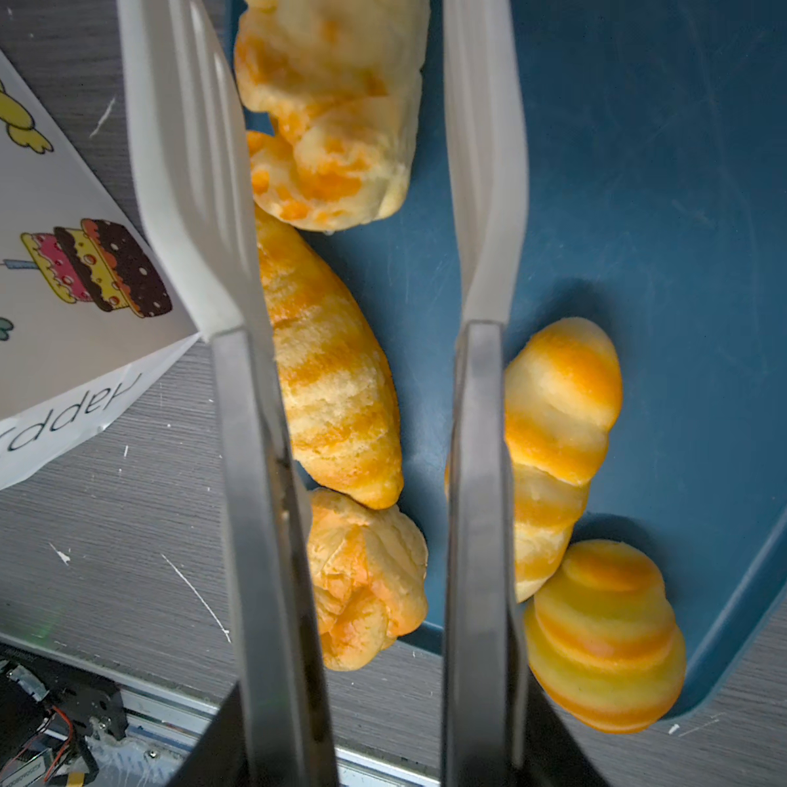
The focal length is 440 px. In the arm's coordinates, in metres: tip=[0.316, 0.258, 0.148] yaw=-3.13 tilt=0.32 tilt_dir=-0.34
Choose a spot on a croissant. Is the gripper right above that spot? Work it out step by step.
Croissant: pixel (561, 381)
Spot straight below the gripper: (462, 414)
Offset right in the image ≈ 0.039 m
Offset up in the image ≈ 0.029 m
Image right, in the arm's axes = (cos(yaw), sin(yaw)) = (cos(-3.13), sin(-3.13)) = (-1.000, -0.012)
Image up, in the arm's axes = (-sin(yaw), cos(yaw)) = (0.012, -1.000)
Move = offset right × image right + offset up × image up = 0.039 × (-1.000, -0.012) + 0.029 × (0.012, -1.000) = (-0.039, -0.029) m
Target = tip + move = (0.316, 0.258) + (-0.039, -0.029) = (0.277, 0.229) m
Distance to move = √((-0.039)² + (-0.029)²) = 0.049 m
Lined up (within 0.02 m)? 0.049 ≥ 0.02, so no
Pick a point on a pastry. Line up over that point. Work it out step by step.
Pastry: pixel (364, 547)
Spot straight below the gripper: (462, 414)
Offset right in the image ≈ -0.035 m
Offset up in the image ≈ -0.048 m
Image right, in the arm's axes = (cos(yaw), sin(yaw)) = (cos(-3.13), sin(-3.13)) = (-1.000, -0.012)
Image up, in the arm's axes = (-sin(yaw), cos(yaw)) = (0.012, -1.000)
Move = offset right × image right + offset up × image up = -0.035 × (-1.000, -0.012) + (-0.048) × (0.012, -1.000) = (0.034, 0.048) m
Target = tip + move = (0.316, 0.258) + (0.034, 0.048) = (0.350, 0.306) m
Distance to move = √(0.034² + 0.048²) = 0.059 m
Already lined up (within 0.02 m)? 0.059 ≥ 0.02, so no
